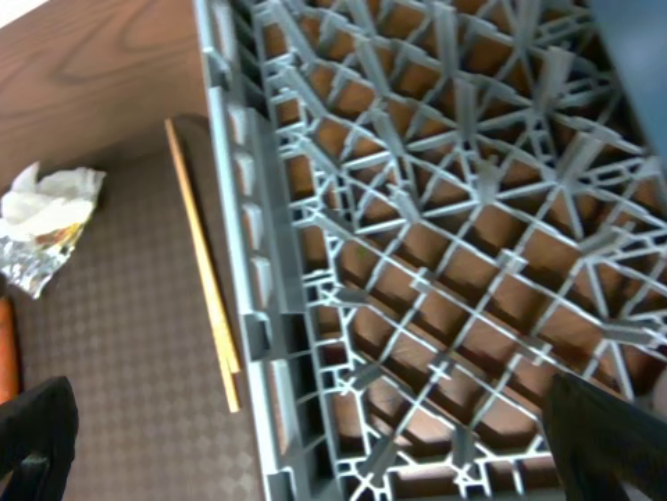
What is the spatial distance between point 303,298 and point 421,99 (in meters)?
0.18

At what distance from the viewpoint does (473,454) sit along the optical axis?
0.898 ft

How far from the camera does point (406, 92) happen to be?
14.33 inches

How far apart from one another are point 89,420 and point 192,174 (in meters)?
0.25

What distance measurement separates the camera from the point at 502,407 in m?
0.32

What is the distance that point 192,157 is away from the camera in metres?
0.42

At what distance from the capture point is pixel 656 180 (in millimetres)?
300

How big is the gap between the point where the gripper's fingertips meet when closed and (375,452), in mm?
220

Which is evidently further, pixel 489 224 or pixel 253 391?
pixel 489 224

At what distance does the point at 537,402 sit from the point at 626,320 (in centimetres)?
7.9

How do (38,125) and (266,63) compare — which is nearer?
(266,63)

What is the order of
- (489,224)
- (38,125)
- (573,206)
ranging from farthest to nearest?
(38,125) → (489,224) → (573,206)

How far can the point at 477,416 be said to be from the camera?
1.034 feet

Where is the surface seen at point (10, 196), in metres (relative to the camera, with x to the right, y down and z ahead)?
(-0.335, -0.055, 0.450)

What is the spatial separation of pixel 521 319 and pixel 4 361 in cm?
48.1

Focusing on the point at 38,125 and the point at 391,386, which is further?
the point at 38,125

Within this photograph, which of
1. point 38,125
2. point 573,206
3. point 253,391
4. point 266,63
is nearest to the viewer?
point 253,391

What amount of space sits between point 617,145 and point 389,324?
199 millimetres

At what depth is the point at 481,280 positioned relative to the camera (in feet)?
1.09

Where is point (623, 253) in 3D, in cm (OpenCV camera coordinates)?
(18.7, 0.2, 29.7)

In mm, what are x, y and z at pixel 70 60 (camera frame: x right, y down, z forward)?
(-298, -214, 493)

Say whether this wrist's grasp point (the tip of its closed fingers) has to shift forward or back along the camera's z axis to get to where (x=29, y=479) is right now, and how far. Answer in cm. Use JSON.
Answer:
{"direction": "back", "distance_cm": 1.8}

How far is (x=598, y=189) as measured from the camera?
30.4cm

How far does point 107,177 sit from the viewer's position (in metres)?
0.45

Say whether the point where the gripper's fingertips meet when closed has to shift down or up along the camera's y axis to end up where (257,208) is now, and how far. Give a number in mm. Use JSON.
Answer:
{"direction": "up", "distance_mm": 64}

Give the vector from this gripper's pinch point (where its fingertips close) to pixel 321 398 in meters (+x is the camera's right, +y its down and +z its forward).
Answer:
(-0.005, 0.078, 0.247)

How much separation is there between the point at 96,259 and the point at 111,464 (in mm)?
194
